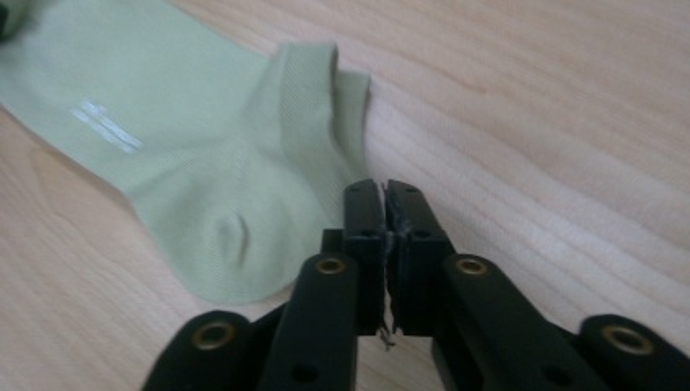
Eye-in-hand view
The surface at (x=326, y=59) appears at a camera distance of 13.1 centimeters.
Measured point to point, the surface at (x=184, y=215) and the surface at (x=321, y=334) are 7.9 centimeters apart.
Seen from the camera, the surface at (x=511, y=290) lies at a depth of 6.5 centimeters.
The surface at (x=184, y=215) has a depth from the camera of 11.5 centimeters.
Between the surface at (x=492, y=48) and the surface at (x=187, y=155), the object deeper in the scene is the surface at (x=492, y=48).
Out of the surface at (x=321, y=334) and the surface at (x=21, y=258), closest to the camera is the surface at (x=321, y=334).
A straight line from the surface at (x=511, y=290) to the surface at (x=187, y=155) would be 11.0 centimeters long.
Measured in 3D, the distance from the surface at (x=326, y=59) to the surface at (x=21, y=258) is 14.2 centimeters.
